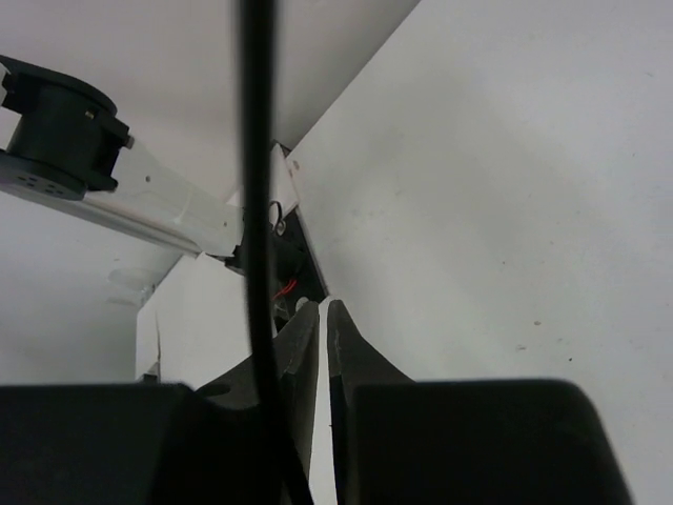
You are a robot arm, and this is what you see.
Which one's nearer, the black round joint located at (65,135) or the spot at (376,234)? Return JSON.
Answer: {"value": "black round joint located at (65,135)"}
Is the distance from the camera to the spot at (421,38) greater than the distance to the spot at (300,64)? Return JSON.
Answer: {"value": false}
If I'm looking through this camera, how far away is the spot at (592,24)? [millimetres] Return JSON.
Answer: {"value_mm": 434}
